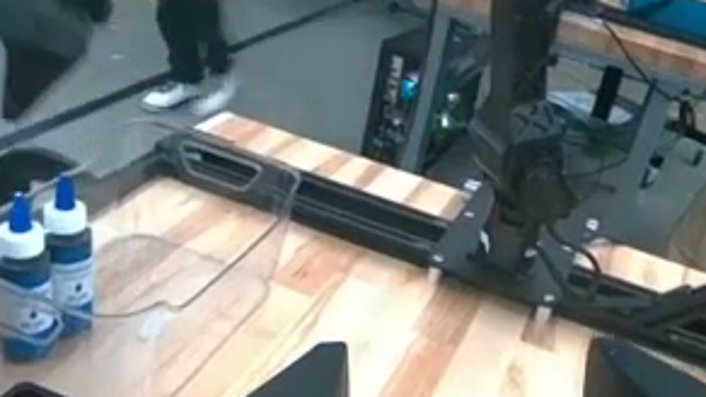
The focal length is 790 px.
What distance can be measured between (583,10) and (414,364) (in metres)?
1.648

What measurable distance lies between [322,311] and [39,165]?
0.296 m

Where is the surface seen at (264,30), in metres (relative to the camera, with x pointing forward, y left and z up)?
(4.378, 0.475, 0.916)

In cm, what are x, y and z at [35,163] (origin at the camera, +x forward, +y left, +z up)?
(73.7, 28.9, 3.1)

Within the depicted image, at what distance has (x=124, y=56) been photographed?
3.715 meters

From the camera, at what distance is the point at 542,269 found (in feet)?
2.381

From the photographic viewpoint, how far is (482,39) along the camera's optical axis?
219.0 cm

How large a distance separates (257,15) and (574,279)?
4.035 m

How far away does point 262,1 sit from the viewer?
4.811 m

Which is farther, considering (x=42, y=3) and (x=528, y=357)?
(x=528, y=357)

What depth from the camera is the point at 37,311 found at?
540mm

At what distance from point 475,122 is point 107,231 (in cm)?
34.5

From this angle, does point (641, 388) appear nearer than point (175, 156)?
Yes

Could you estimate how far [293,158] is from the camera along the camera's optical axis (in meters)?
0.919

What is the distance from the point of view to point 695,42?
197.8 centimetres

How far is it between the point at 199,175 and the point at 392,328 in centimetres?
28.8

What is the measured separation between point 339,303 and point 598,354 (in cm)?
58.6

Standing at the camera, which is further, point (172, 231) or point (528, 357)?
point (172, 231)

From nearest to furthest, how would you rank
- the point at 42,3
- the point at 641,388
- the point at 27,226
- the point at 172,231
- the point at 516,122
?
1. the point at 641,388
2. the point at 42,3
3. the point at 27,226
4. the point at 516,122
5. the point at 172,231

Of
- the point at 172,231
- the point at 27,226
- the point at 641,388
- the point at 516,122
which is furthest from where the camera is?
the point at 172,231

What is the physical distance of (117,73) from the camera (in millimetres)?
3507

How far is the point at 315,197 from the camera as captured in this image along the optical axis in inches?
32.36

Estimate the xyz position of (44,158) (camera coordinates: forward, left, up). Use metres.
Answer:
(0.735, 0.280, 0.036)
